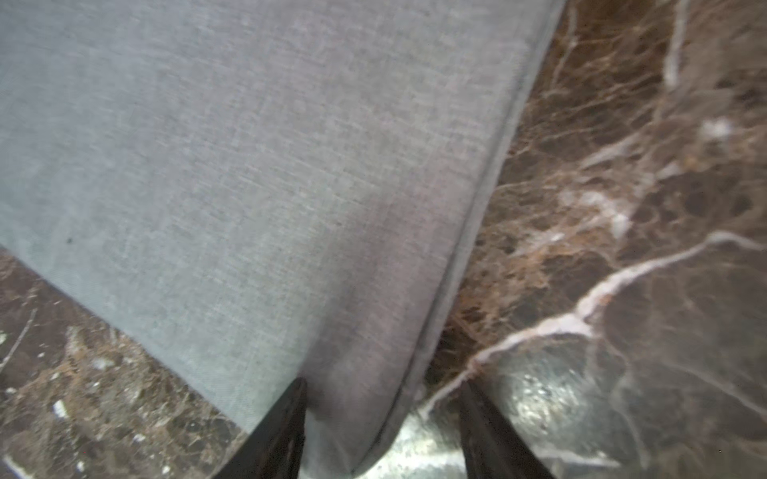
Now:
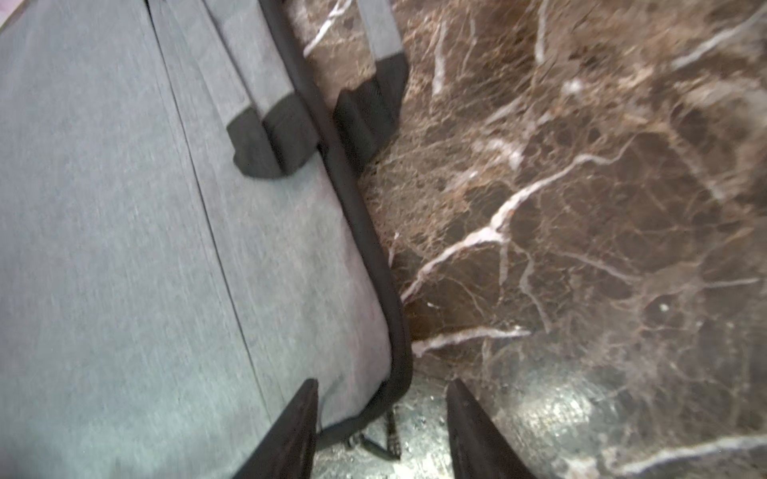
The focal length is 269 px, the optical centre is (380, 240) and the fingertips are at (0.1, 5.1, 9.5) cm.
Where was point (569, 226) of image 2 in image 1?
[690, 330]
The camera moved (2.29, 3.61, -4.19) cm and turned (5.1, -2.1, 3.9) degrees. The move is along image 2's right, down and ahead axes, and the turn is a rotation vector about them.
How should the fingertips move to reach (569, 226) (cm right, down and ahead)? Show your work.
In image 1: (690, 330)
Lens distortion: small
With the camera's turn undone = (690, 330) rotated by (-5.1, 2.1, -3.9) degrees = (731, 339)
Disparity in x = 731 - 569 = 162 px
Pixels from centre = 731 - 380 = 351 px
Depth = (focal length * move right - pixels from centre * move ahead) / disparity = (269 * 2.29 - 351 * (-4.19)) / 162 = (616.01 - (-1470.69)) / 162 = 2086.7 / 162 = 12.9 cm
Right of the camera = (x - centre x) * depth / focal length = (569 - 380) * 12.9 / 269 = 9.1 cm
Down from the camera = (y - centre y) * depth / focal length = (226 - 240) * 12.9 / 269 = -0.7 cm
From the fingertips = (right, down, depth) - fingertips = (9.1, -0.7, 12.9) - (0.1, 5.1, 9.5) = (9.0, -5.8, 3.4) cm
Between the fingers? no
